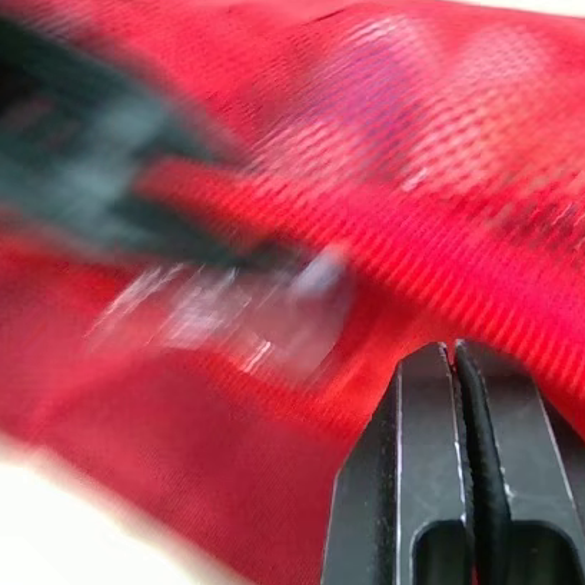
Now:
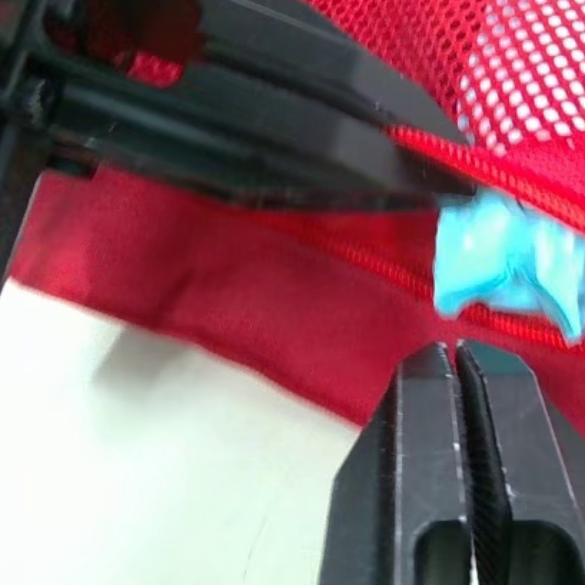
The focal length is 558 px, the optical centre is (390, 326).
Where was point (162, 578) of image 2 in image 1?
out of view
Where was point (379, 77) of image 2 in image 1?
moved
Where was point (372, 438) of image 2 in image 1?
on the gripper
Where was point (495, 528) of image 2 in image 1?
on the gripper
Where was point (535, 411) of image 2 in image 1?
on the gripper
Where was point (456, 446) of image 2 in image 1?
on the gripper
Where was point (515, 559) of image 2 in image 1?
on the gripper
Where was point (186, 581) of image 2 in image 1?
out of view
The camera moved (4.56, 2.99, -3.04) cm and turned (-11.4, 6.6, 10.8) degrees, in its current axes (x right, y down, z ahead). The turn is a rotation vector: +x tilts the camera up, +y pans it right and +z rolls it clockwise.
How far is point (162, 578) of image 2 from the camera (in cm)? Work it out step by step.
Same point in image 1: out of view, so can't triangulate
Estimated depth ≈ 11.7 cm
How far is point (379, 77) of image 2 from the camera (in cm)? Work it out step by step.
Same point in image 1: it moved, so can't triangulate
Estimated depth ≈ 9.2 cm
